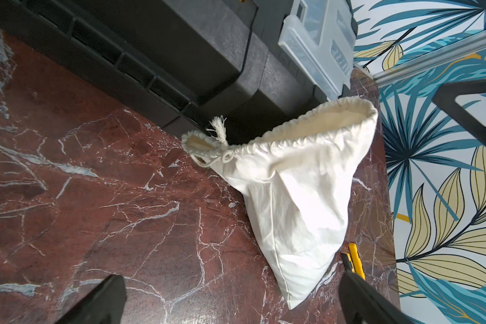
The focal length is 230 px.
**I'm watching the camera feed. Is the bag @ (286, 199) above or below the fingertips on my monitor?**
The bag @ (286, 199) appears above the fingertips in the frame.

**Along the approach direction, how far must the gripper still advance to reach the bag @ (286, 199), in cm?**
Approx. 12.2 cm.

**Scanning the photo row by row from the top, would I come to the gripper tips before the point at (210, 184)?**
No.

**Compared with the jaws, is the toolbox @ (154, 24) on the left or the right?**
The answer is left.

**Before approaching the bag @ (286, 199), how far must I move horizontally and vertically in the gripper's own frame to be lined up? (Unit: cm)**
Go 5.6 cm to the right and 5.2 cm down.

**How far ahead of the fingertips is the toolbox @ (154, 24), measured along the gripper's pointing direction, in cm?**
About 9.8 cm, forward only.

